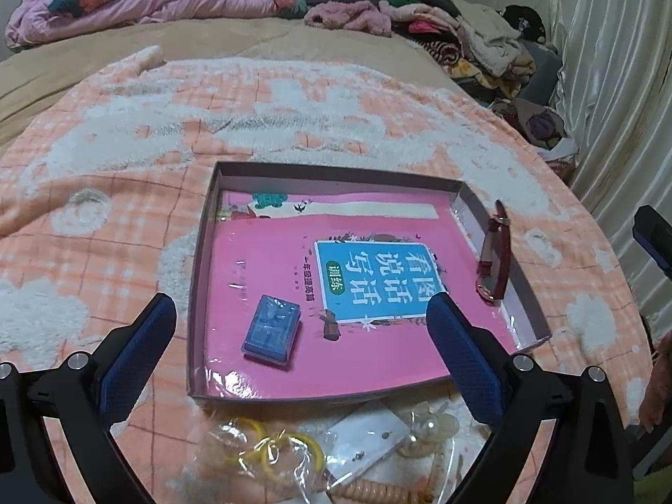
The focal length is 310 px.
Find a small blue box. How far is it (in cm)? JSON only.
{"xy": [273, 328], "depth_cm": 19.7}
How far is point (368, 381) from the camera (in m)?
0.20
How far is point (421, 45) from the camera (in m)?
1.39
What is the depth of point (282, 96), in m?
0.54
